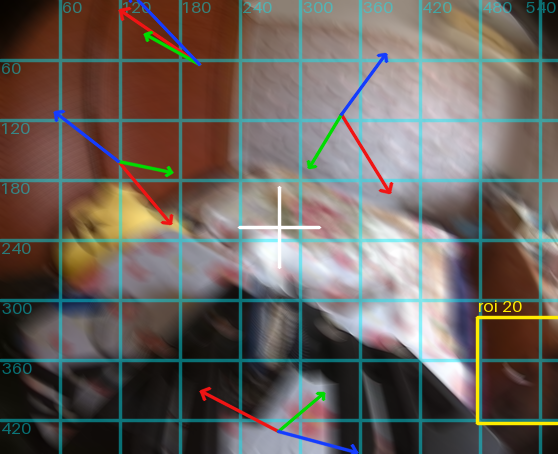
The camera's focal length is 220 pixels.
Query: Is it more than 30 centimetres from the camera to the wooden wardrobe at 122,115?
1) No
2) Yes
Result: 2
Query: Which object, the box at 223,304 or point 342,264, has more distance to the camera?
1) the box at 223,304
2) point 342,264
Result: 2
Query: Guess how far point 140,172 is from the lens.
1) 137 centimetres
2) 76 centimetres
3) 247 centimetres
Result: 2
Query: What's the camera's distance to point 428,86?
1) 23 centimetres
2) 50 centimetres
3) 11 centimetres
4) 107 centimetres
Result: 4
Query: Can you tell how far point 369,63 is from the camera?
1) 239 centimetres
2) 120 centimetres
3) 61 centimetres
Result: 2
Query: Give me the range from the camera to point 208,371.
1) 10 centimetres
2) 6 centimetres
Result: 2
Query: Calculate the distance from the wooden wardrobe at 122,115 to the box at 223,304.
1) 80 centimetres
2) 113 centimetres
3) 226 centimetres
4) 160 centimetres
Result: 1
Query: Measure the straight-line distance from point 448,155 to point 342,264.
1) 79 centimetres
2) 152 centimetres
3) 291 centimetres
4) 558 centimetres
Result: 2
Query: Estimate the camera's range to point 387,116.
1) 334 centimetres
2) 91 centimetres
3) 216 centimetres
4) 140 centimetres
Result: 4
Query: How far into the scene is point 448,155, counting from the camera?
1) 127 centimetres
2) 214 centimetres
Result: 1
